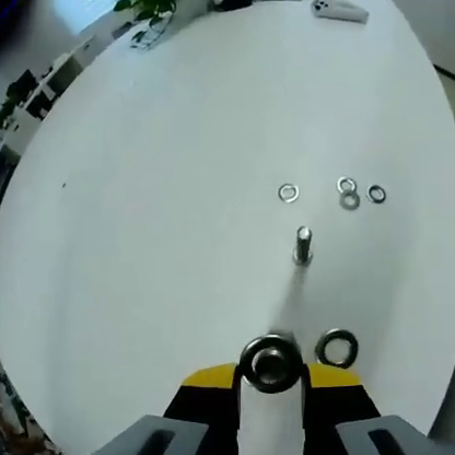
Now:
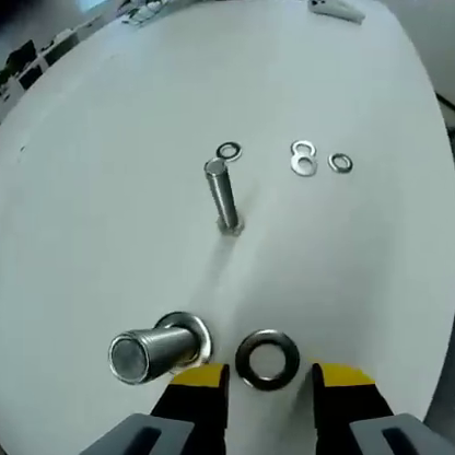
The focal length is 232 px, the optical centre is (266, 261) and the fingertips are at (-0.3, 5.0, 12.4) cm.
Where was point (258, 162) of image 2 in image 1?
[313, 200]
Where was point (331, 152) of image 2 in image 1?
[368, 185]
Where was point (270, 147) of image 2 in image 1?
[320, 185]
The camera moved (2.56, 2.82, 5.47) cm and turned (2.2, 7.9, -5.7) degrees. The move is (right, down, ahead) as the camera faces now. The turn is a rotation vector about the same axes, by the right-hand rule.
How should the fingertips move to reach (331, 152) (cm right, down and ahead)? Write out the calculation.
Match in image 1: (368, 185)
Lens distortion: large, but it has little effect on this depth
With the camera's turn undone = (368, 185) rotated by (-2.2, -7.9, 5.7) degrees = (337, 207)
Disparity in y = 207 - 152 = 55 px
Pixels from centre = 207 - 261 = -54 px
Depth = (focal length * move down - pixels from centre * move ahead) / disparity = (232 * 2.82 - (-54) * 5.47) / 55 = (654.24 - (-295.38)) / 55 = 949.62 / 55 = 17.3 cm
Right of the camera ~ 5.4 cm
Down from the camera ~ -9.1 cm
From the fingertips = (right, down, depth) - fingertips = (5.4, -9.1, 17.3) - (-0.3, 5.0, 12.4) = (5.7, -14.1, 4.9) cm
Is that point where the fingertips would close? no
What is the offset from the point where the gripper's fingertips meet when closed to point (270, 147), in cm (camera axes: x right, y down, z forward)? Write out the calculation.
Match in image 1: (320, 185)
Lens distortion: too large to triangulate
Depth ~ 16.4 cm
Right of the camera ~ 0.3 cm
Down from the camera ~ -8.9 cm
From the fingertips = (right, down, depth) - fingertips = (0.3, -8.9, 16.4) - (-0.3, 5.0, 12.4) = (0.6, -13.9, 4.0) cm
Is that point where the fingertips would close? no
